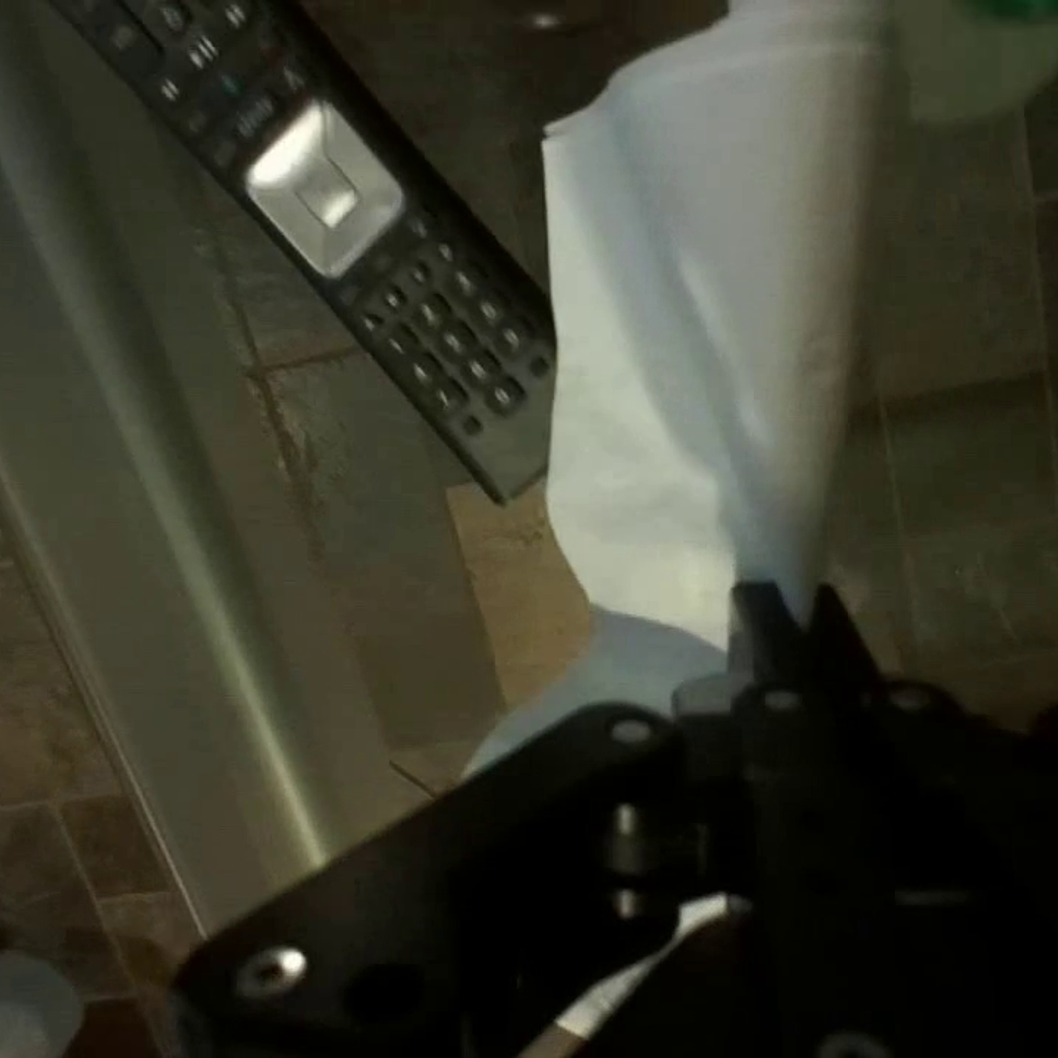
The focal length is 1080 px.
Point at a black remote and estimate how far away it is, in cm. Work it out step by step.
Pixel: (240, 71)
Edge pixels: (284, 248), (407, 139)
Size in the image = sqrt((407 - 284)**2 + (248 - 139)**2) = 164 px
Actual size ~ 4.4 cm
Distance from the camera = focal length * actual size / size in the image = 1080 * 4.4 / 164 = 29.0 cm
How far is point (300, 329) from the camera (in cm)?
35.1
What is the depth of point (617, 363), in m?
0.171
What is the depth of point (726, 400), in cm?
16.1
